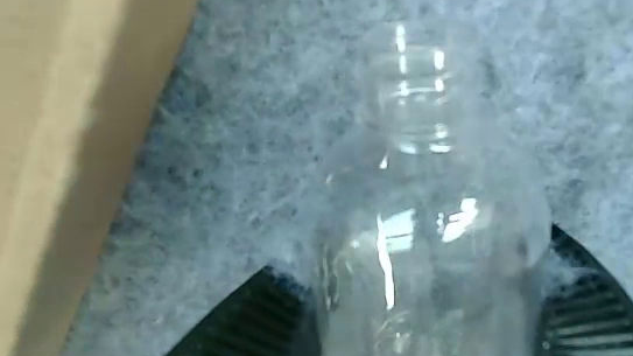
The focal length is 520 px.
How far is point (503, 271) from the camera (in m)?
0.10
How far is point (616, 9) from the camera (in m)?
0.10
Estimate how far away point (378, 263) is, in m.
0.10
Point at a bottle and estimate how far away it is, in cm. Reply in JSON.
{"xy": [434, 229], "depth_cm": 9.9}
